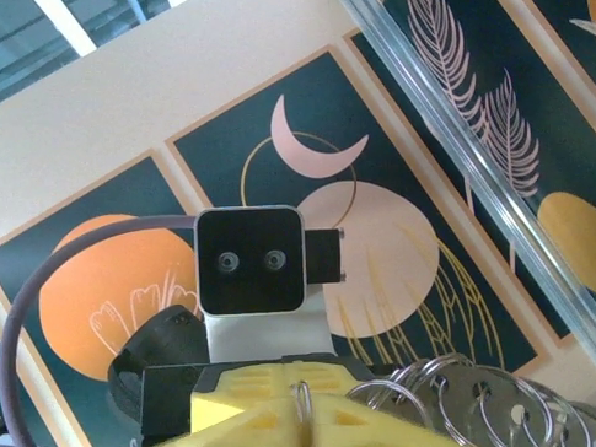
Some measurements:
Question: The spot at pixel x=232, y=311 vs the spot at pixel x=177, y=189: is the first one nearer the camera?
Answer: Yes

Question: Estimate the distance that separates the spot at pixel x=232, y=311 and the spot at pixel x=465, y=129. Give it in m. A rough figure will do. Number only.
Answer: 0.70

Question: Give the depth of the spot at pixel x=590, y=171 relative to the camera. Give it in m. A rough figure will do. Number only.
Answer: 0.60

